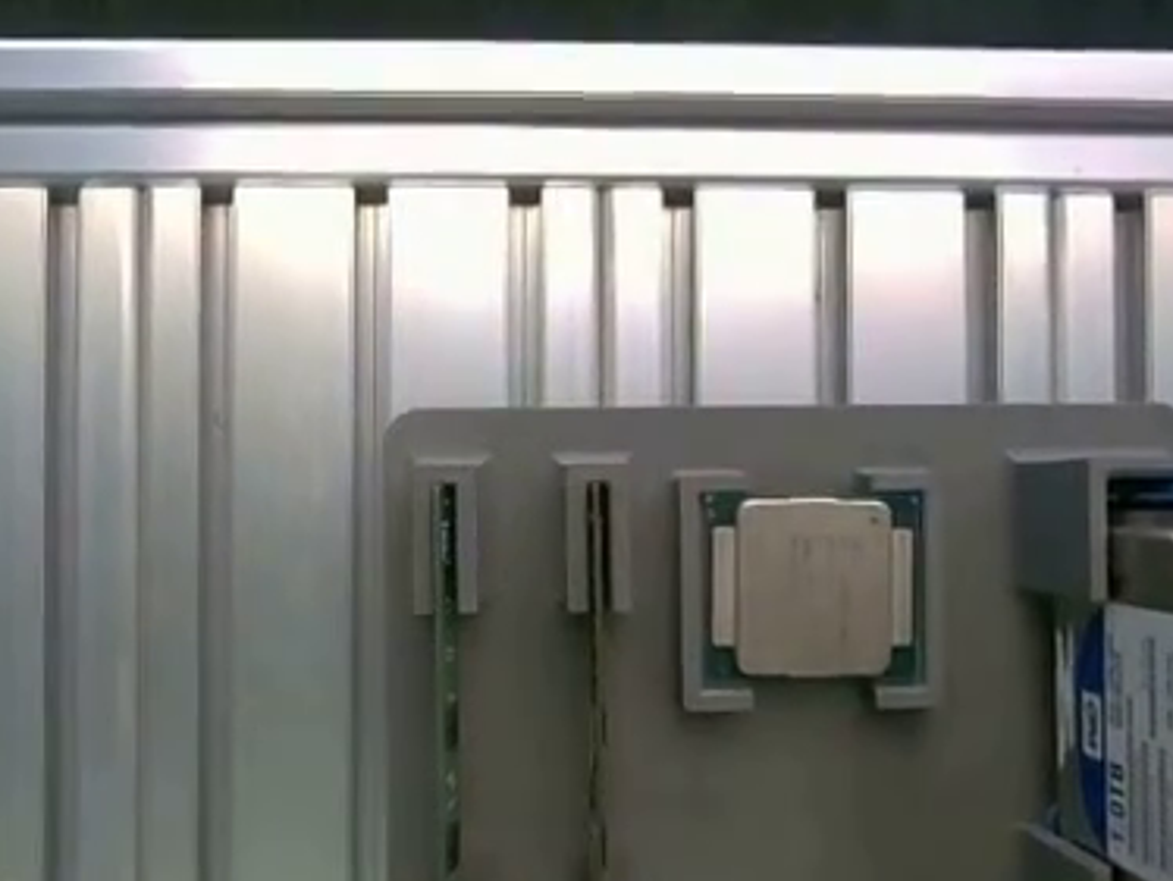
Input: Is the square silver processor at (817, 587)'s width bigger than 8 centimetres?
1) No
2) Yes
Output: 1) No
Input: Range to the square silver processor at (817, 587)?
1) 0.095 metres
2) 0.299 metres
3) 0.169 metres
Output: 2) 0.299 metres
